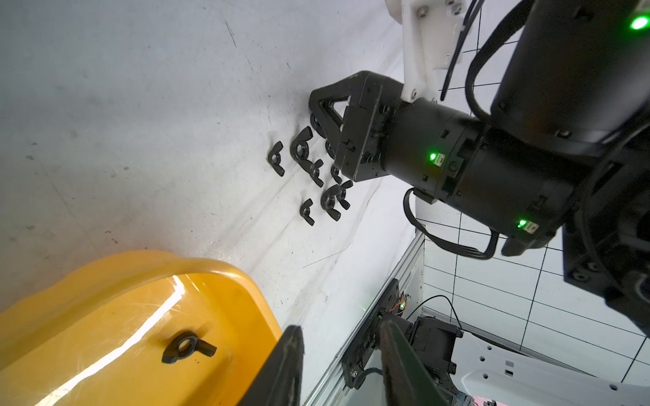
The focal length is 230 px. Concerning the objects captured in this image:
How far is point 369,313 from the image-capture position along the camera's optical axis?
0.430 meters

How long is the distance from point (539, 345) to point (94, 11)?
90.8 cm

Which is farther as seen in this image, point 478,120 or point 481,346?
point 481,346

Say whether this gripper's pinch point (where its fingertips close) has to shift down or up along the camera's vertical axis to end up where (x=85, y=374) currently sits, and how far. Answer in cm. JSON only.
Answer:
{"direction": "down", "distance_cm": 3.2}

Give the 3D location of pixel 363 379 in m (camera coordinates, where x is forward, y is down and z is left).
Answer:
(0.401, 0.293, -0.055)

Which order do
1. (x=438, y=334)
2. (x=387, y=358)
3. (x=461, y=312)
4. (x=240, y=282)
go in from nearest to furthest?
(x=387, y=358) < (x=240, y=282) < (x=438, y=334) < (x=461, y=312)

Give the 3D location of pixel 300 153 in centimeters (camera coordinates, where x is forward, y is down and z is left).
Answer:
(22.4, -4.5, 3.1)

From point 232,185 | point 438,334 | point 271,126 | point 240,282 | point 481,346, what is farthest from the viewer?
point 438,334

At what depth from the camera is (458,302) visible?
67.8 cm

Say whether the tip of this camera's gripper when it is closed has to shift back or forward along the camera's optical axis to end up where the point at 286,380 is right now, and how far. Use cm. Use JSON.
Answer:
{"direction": "back", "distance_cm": 2.5}

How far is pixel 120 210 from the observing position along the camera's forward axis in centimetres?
12.4

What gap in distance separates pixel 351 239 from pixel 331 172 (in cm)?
11.5

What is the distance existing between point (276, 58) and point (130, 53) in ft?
0.324

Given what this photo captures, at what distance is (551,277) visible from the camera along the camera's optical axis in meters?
0.495

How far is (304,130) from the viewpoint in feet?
0.694

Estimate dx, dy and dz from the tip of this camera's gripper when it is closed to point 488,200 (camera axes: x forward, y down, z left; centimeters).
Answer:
(3.2, -5.2, -8.7)

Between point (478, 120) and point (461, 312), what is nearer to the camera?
point (478, 120)

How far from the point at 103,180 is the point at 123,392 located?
0.371 feet

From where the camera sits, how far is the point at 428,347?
1.143 feet

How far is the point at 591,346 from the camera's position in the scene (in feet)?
1.666

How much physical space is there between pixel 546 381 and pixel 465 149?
0.321 m

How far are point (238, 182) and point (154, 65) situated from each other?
0.081 metres

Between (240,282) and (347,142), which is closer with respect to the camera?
(240,282)

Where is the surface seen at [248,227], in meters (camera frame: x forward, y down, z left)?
(0.192, 0.020, 0.071)

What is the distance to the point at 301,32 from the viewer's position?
0.203 meters

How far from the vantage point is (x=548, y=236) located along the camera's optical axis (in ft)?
0.398

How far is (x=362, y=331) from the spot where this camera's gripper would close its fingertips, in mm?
352
